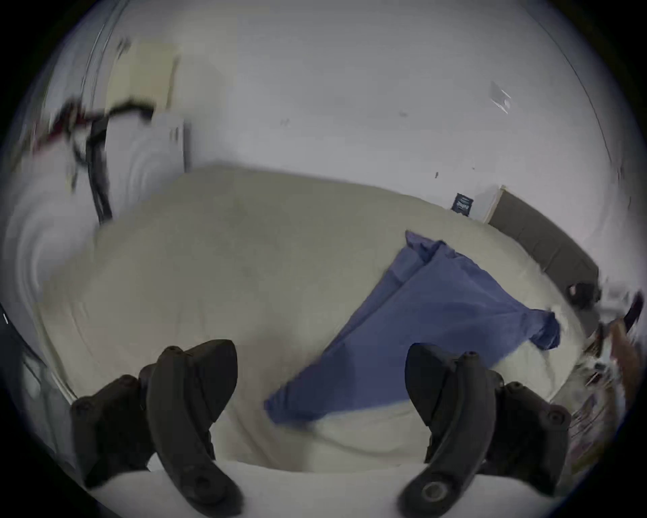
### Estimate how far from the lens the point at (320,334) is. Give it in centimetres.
around 25.6 centimetres

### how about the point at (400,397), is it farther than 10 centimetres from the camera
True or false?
true

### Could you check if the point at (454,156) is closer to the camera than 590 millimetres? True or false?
false

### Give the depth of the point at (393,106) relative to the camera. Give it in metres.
around 0.789 metres

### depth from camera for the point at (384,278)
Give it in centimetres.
around 36.4 centimetres

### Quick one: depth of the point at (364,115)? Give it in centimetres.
around 83.4 centimetres

